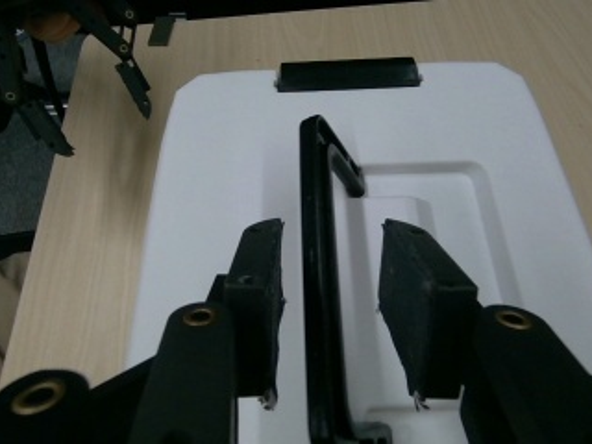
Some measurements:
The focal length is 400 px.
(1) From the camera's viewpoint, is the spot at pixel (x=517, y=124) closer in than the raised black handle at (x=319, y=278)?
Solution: no
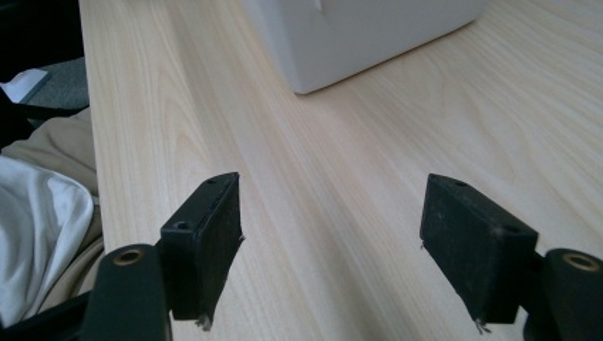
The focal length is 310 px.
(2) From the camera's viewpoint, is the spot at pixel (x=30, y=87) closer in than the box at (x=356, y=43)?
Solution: no
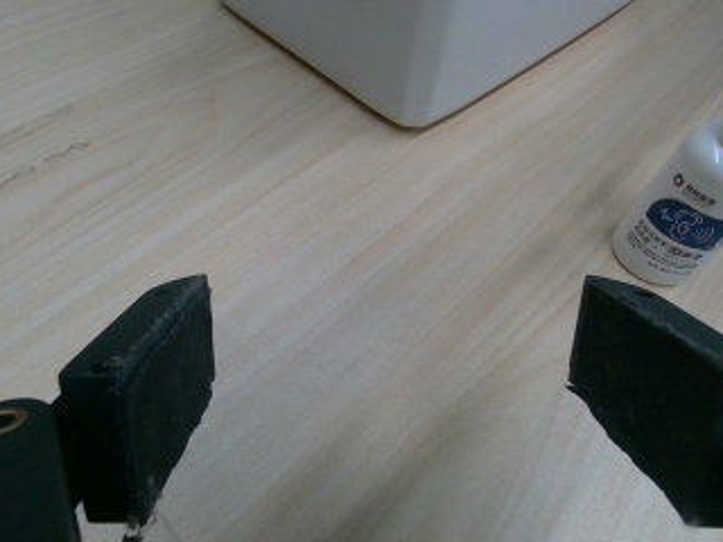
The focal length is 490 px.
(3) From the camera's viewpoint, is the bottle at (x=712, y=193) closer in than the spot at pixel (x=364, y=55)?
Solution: yes
